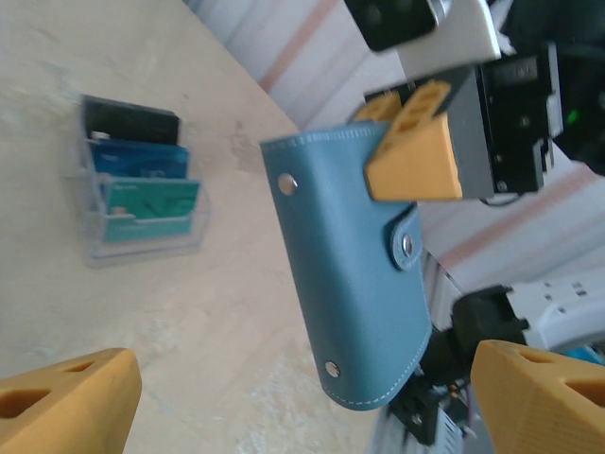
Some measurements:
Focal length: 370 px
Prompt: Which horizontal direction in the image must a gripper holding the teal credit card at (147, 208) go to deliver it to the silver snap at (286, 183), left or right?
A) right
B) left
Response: A

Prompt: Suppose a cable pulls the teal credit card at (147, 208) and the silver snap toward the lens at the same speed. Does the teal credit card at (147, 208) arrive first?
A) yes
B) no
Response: B

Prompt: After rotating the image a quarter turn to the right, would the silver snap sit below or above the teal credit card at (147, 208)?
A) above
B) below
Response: B

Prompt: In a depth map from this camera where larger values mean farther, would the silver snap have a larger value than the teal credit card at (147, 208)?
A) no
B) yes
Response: A

